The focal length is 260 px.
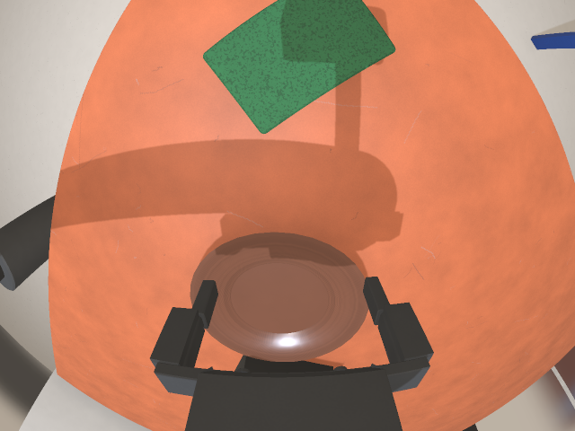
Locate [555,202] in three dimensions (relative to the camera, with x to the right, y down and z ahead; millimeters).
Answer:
(272, -13, 167)

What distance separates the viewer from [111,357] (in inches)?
11.25

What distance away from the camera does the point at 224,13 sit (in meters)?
0.126

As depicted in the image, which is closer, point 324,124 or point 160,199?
point 324,124

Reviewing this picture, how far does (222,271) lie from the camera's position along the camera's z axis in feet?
0.626

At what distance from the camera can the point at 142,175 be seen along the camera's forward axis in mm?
172

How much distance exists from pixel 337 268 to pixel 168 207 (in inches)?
5.21

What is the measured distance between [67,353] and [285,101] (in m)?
0.530

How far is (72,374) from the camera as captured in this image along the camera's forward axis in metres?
0.352

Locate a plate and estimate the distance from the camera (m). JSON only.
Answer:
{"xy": [282, 296], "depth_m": 0.208}

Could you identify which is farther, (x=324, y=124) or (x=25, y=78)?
(x=25, y=78)

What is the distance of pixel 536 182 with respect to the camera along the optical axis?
6.34 inches

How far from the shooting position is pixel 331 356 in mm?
249

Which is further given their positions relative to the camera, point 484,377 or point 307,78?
point 484,377

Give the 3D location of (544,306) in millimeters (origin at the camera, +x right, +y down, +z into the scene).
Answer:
(367, 130, 229)

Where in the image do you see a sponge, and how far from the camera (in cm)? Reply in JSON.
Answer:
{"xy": [296, 55], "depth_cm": 11.7}

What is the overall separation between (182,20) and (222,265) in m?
0.174

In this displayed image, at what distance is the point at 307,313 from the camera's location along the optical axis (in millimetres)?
216

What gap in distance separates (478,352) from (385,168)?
309 millimetres
